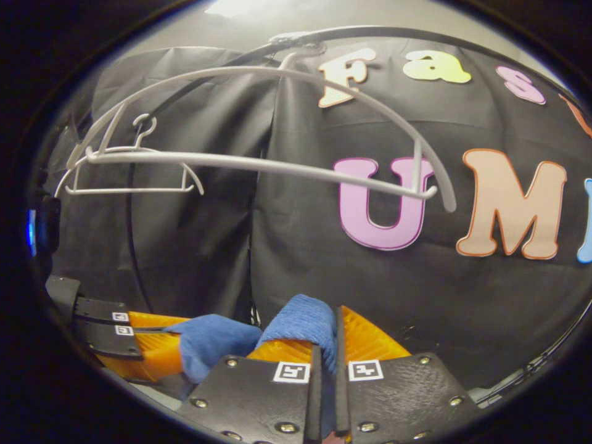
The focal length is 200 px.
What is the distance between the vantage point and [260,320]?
781 millimetres

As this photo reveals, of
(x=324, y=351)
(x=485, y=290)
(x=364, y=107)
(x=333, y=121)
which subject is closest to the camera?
(x=324, y=351)

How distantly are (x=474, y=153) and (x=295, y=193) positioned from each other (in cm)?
56.3

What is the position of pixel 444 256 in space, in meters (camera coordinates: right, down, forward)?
(0.376, 0.100, 0.390)

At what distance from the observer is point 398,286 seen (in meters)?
0.463

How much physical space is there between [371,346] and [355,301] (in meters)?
0.525

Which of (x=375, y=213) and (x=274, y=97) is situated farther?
(x=274, y=97)

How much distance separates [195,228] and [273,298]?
0.425m

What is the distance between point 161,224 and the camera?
0.498 meters

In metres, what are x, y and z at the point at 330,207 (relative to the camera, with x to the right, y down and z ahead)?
(0.103, -0.050, 0.587)

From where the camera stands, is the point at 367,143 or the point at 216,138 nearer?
the point at 367,143

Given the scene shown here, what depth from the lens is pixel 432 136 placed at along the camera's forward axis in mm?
385

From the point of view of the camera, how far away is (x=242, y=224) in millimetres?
726

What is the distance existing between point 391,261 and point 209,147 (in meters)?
0.714

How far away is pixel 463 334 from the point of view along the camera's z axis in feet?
1.056

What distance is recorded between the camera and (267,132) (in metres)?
0.739

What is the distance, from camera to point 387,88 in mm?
456

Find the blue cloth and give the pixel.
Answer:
(301, 321)
